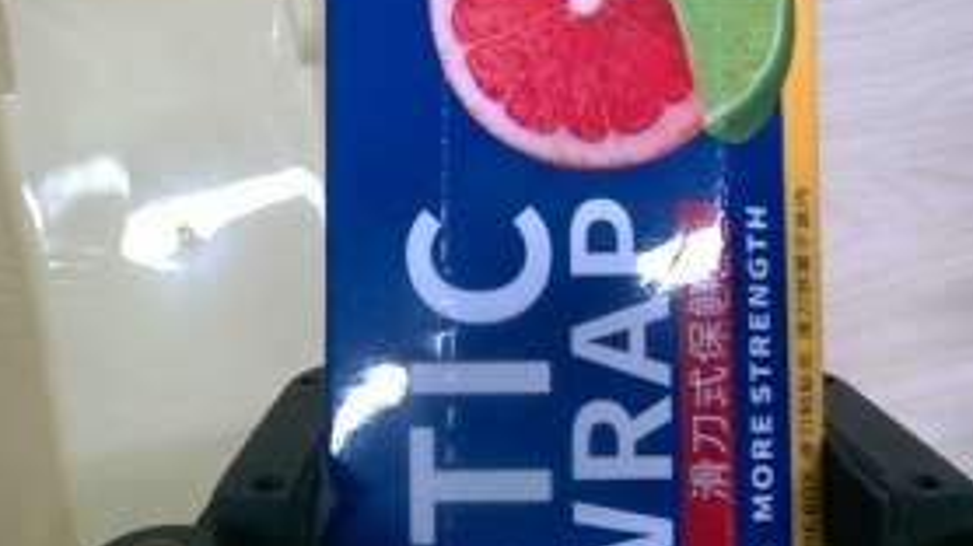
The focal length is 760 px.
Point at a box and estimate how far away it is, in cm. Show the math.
Pixel: (565, 383)
Edges: (327, 367), (820, 367)
Span in the image = 820 - 327 = 493 px
Real span ~ 5.2 cm
Depth = focal length * real span / span in the image = 760 * 5.2 / 493 = 8.0 cm
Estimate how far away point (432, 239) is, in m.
0.08
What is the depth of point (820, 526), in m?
0.08
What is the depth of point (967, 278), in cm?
41.9
